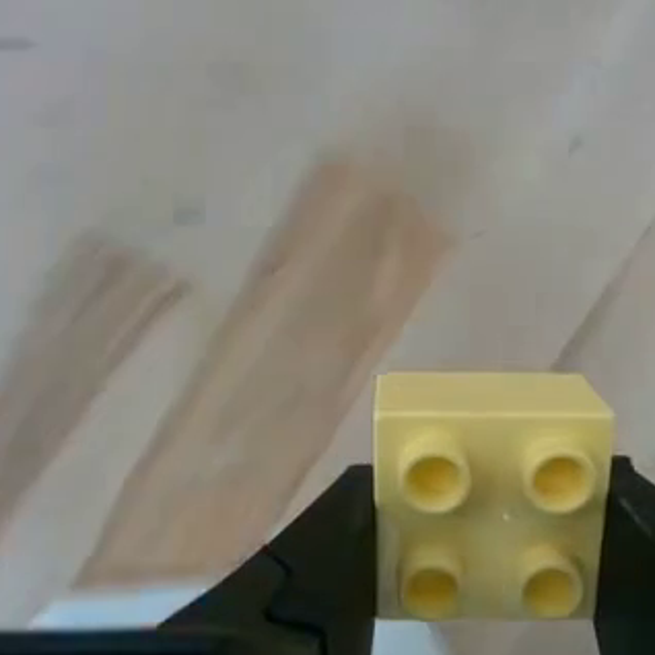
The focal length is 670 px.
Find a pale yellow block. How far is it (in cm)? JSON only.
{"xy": [493, 441], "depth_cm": 8.9}
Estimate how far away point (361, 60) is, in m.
0.164
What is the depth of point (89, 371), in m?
0.179
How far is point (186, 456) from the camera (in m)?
0.190
